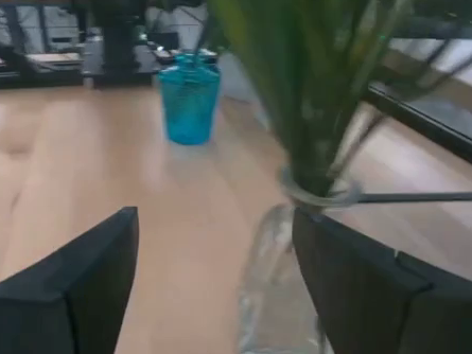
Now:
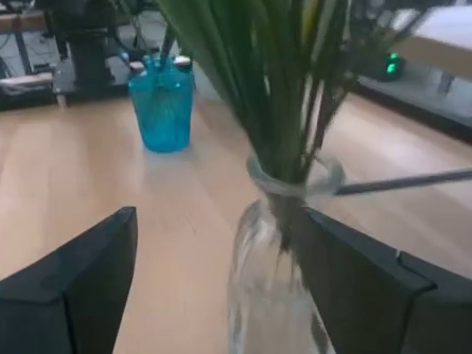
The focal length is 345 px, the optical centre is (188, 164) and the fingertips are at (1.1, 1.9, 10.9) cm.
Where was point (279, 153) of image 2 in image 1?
[311, 167]
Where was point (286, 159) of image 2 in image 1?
[316, 173]
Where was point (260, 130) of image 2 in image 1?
[297, 146]
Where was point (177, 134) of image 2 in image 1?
[200, 128]
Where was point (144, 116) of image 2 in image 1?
[171, 108]
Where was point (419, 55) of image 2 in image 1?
[450, 93]
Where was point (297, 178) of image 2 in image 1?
[323, 190]
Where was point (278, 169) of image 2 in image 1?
[307, 181]
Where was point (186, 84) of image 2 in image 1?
[213, 82]
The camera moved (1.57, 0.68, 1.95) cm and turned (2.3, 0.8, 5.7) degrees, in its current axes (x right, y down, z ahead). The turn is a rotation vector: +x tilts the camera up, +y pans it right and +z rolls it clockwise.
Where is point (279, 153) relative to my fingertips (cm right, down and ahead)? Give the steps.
In image 1: (311, 167)
Lens distortion: small
With the camera's turn undone = (311, 167) rotated by (-2.3, -0.8, -5.7) degrees = (306, 169)
Shift in x = 306 - 279 = 27 px
Pixels from centre = 306 - 188 = 118 px
Depth = (focal length * move right - pixels from centre * move ahead) / shift = (345 * 1.57 - 118 * 1.95) / 27 = (541.65 - 230.1) / 27 = 311.55 / 27 = 11.5 cm
Right of the camera = (x - centre x) * depth / focal length = (279 - 188) * 11.5 / 345 = 3.0 cm
Down from the camera = (y - centre y) * depth / focal length = (153 - 164) * 11.5 / 345 = -0.4 cm
Offset = (right, down, depth) - fingertips = (3.0, -0.4, 11.5) - (1.1, 1.9, 10.9) = (1.9, -2.3, 0.6) cm
If I closed now, would that point be between the fingertips? no
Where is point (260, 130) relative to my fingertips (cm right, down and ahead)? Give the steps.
In image 1: (297, 146)
Lens distortion: small
With the camera's turn undone = (297, 146) rotated by (-2.3, -0.8, -5.7) degrees = (290, 149)
Shift in x = 290 - 260 = 30 px
Pixels from centre = 290 - 188 = 102 px
Depth = (focal length * move right - pixels from centre * move ahead) / shift = (345 * 1.57 - 102 * 1.95) / 30 = (541.65 - 198.9) / 30 = 342.75 / 30 = 11.4 cm
Right of the camera = (x - centre x) * depth / focal length = (260 - 188) * 11.4 / 345 = 2.4 cm
Down from the camera = (y - centre y) * depth / focal length = (130 - 164) * 11.4 / 345 = -1.1 cm
Offset = (right, down, depth) - fingertips = (2.4, -1.1, 11.4) - (1.1, 1.9, 10.9) = (1.3, -3.0, 0.5) cm
If I closed now, would that point be between the fingertips? no
